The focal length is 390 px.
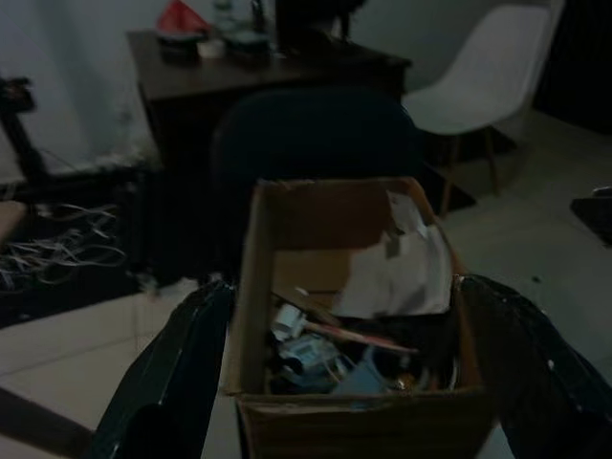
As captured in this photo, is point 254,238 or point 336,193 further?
point 336,193

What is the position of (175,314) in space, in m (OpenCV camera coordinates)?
(-0.035, 0.022, 0.102)

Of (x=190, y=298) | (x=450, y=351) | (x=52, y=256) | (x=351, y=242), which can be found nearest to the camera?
(x=190, y=298)

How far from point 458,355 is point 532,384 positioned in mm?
518

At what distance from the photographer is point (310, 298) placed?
0.714 meters

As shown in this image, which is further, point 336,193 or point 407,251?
point 336,193

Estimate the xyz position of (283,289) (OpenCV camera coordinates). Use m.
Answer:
(-0.049, 0.110, 0.735)

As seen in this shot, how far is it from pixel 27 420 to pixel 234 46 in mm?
1006

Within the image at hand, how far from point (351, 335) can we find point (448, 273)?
171 mm

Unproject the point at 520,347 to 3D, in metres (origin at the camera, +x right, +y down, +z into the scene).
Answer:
(0.044, 0.024, 0.081)

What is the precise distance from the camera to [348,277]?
0.762 m

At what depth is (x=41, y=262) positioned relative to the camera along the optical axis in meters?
1.384

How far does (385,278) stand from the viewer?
64.0 centimetres

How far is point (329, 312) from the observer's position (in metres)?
0.682

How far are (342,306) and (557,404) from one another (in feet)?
2.020

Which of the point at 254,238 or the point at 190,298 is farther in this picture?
the point at 254,238

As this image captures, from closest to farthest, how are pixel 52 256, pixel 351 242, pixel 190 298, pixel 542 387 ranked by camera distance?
pixel 542 387 < pixel 190 298 < pixel 351 242 < pixel 52 256

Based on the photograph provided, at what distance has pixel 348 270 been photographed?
2.560 feet

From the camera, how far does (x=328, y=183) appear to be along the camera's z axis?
742 mm

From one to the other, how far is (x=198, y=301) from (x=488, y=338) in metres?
0.074

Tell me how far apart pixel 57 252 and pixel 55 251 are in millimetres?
16

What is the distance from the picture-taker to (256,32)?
46.66 inches

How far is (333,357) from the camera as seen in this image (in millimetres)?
594
